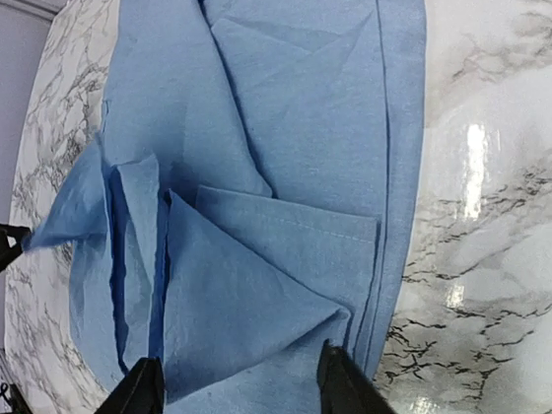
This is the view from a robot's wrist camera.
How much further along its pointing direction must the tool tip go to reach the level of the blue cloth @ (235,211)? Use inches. 3.3 in
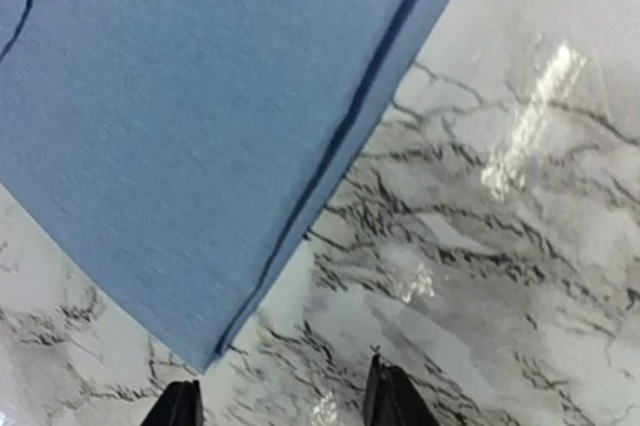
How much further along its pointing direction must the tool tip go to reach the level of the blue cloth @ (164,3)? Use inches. 4.0 in
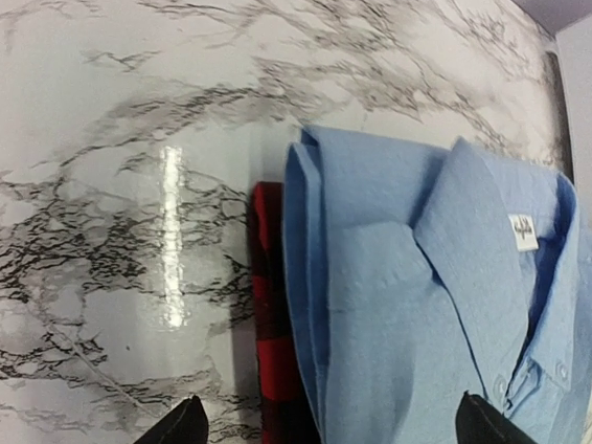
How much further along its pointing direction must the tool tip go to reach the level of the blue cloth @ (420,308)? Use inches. 1.4 in
